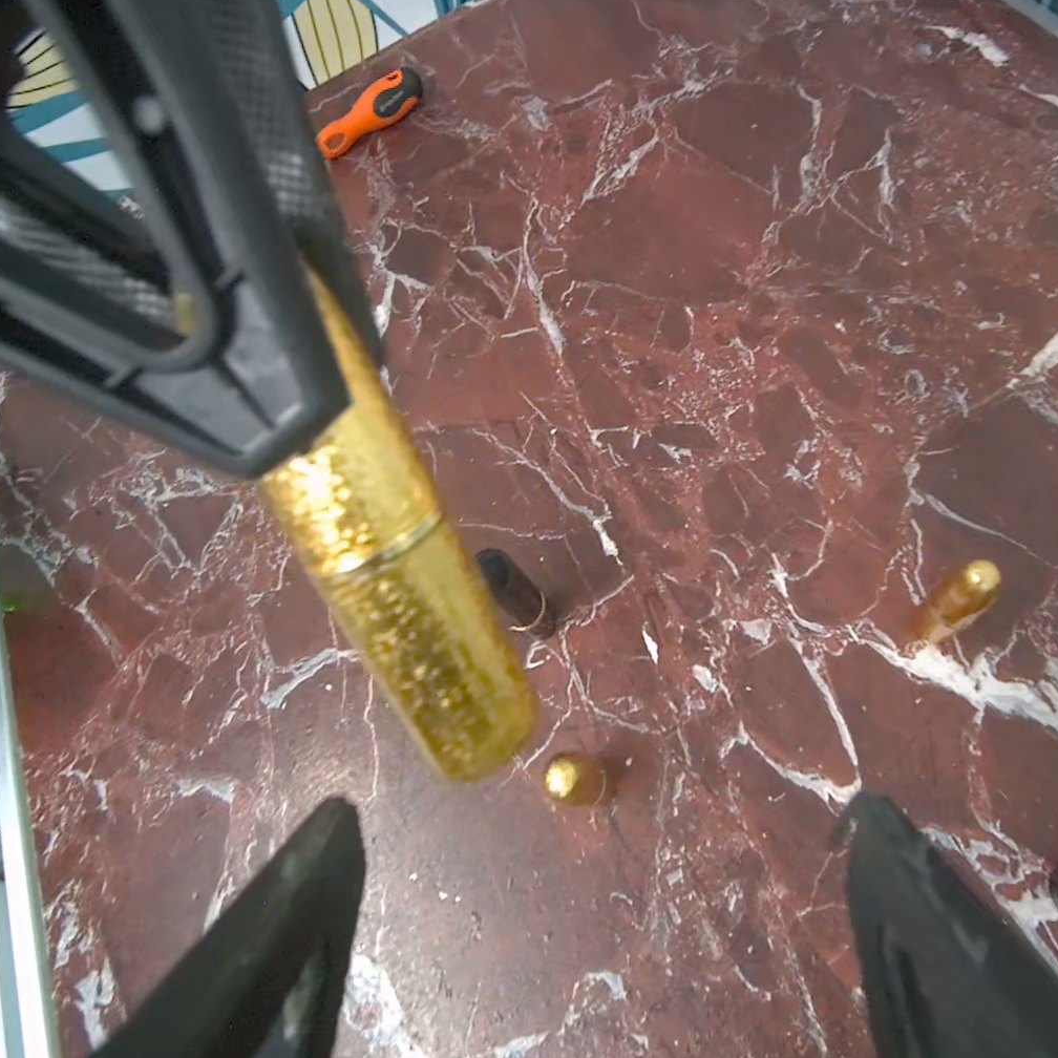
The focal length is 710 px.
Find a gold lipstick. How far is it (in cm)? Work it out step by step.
Location: (402, 593)
Edge pixels: (305, 568), (441, 500)
Apparent span = sqrt((441 - 305)^2 + (568 - 500)^2) = 152 px
Actual span ≈ 1.8 cm
Distance from the camera = focal length * actual span / apparent span = 710 * 1.8 / 152 = 8.4 cm
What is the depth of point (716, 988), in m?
0.274
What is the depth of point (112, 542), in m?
0.403
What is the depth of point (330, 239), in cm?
9.5
